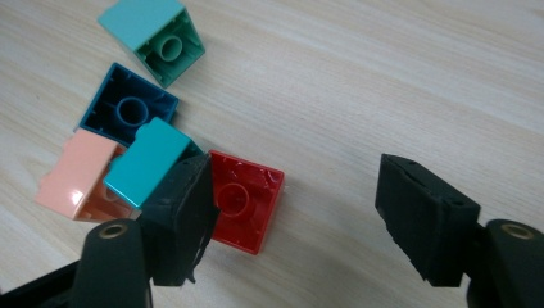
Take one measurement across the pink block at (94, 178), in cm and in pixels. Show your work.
True size ~ 3.1 cm
Opposite edges: (75, 218), (113, 141)
Apparent size = sqrt((113 - 75)**2 + (218 - 141)**2) = 86 px
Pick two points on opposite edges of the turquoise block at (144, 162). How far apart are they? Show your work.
True size ~ 3.1 cm
Opposite edges: (113, 190), (180, 132)
Apparent size = sqrt((180 - 113)**2 + (190 - 132)**2) = 89 px
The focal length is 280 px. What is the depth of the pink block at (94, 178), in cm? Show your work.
Distance = focal length * true size / apparent size = 280 * 3.1 / 86 = 10.1 cm
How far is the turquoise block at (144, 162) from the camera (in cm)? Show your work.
Distance = focal length * true size / apparent size = 280 * 3.1 / 89 = 9.8 cm
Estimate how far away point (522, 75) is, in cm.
13.6
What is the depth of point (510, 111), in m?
0.13
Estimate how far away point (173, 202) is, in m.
0.07
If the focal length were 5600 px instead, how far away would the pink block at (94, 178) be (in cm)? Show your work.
Distance = focal length * true size / apparent size = 5600 * 3.1 / 86 = 201.9 cm
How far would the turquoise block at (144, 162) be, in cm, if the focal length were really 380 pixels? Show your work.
Distance = focal length * true size / apparent size = 380 * 3.1 / 89 = 13.2 cm
